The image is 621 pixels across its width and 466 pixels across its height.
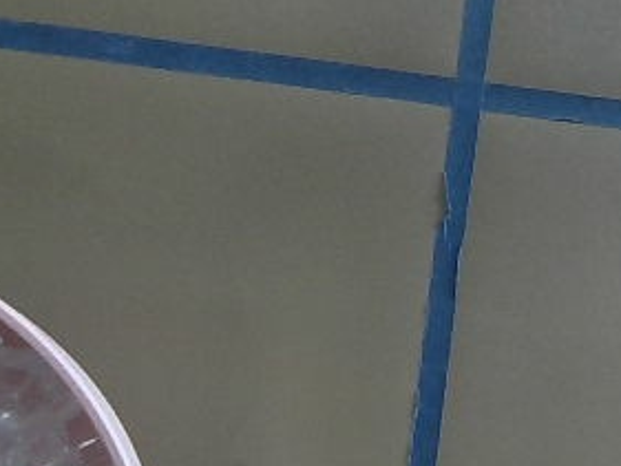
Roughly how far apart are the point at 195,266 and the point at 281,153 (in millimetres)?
49

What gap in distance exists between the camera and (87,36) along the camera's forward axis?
375 millimetres

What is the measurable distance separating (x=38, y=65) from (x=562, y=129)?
183 millimetres

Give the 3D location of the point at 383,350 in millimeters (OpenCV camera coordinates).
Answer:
(25, 41, 357)

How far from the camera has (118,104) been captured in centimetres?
37.2

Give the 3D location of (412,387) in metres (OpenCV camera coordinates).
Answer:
(0.035, 0.054, 0.355)

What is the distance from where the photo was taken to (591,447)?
34.8 cm

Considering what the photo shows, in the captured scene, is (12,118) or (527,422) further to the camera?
(12,118)

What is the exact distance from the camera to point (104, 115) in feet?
1.220

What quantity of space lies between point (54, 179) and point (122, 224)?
0.091 feet

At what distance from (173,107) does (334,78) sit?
0.057 meters

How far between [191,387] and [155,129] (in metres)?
0.090

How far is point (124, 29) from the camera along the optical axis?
0.374 m

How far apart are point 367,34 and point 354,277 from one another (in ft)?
0.278

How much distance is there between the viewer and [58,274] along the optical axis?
369 millimetres

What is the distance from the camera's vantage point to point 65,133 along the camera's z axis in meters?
0.372

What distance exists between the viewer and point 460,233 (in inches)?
14.10

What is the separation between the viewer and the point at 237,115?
368 mm

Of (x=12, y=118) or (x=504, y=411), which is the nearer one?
(x=504, y=411)

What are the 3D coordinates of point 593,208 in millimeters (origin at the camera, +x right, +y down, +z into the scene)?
(100, -9, 355)
